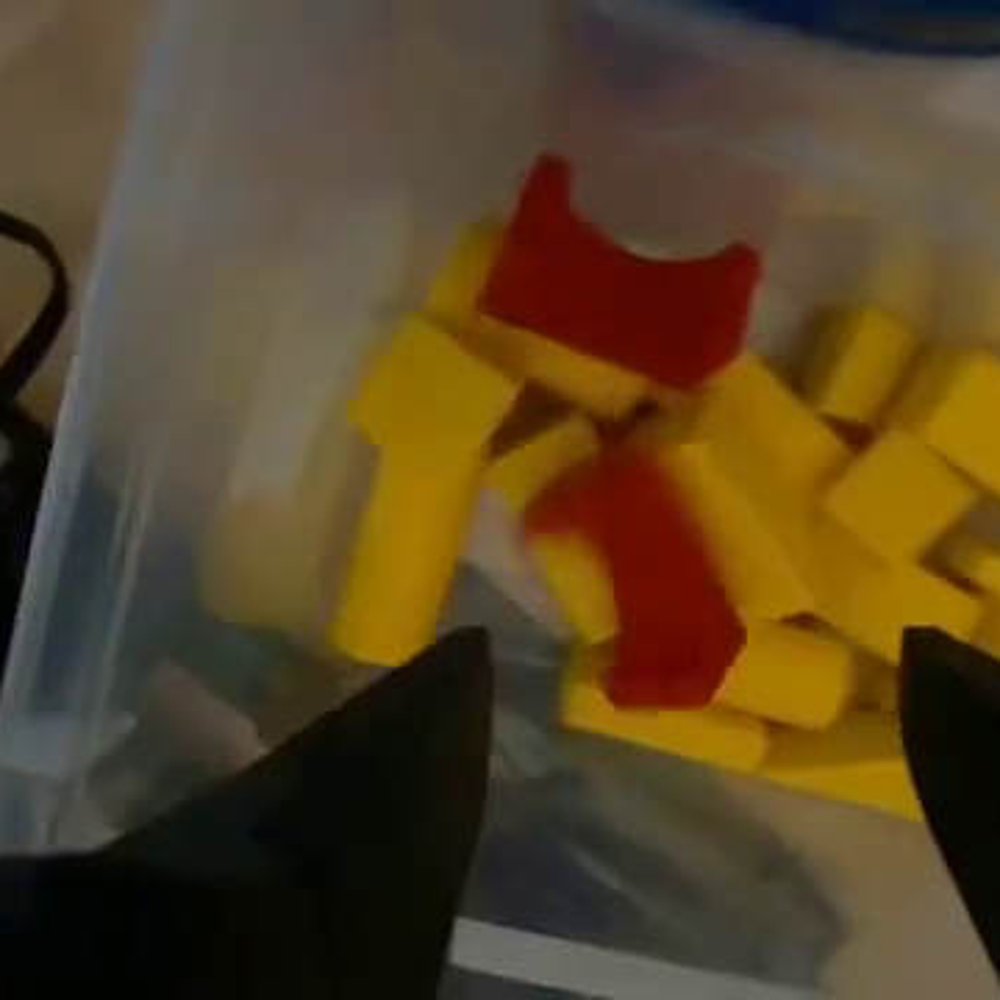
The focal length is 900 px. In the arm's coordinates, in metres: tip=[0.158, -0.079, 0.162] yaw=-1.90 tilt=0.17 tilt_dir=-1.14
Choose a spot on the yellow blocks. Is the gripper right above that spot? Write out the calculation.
Yellow blocks: pixel (906, 495)
Spot straight below the gripper: (596, 466)
Offset right in the picture ≈ 0.088 m
Offset up in the picture ≈ -0.011 m
Picture right, in the arm's axes = (cos(yaw), sin(yaw)) = (cos(-1.90), sin(-1.90)) = (-0.323, -0.946)
Picture up, in the arm's axes = (-sin(yaw), cos(yaw)) = (0.946, -0.323)
Move = offset right · picture right + offset up · picture up = 0.088 · (-0.323, -0.946) + (-0.011) · (0.946, -0.323) = (-0.039, -0.080) m
Goal = tip + move = (0.158, -0.079) + (-0.039, -0.080) = (0.119, -0.159) m
Length of the move = √((-0.039)² + (-0.080)²) = 0.089 m
Lined up (within 0.02 m)? 0.089 ≥ 0.02, so no
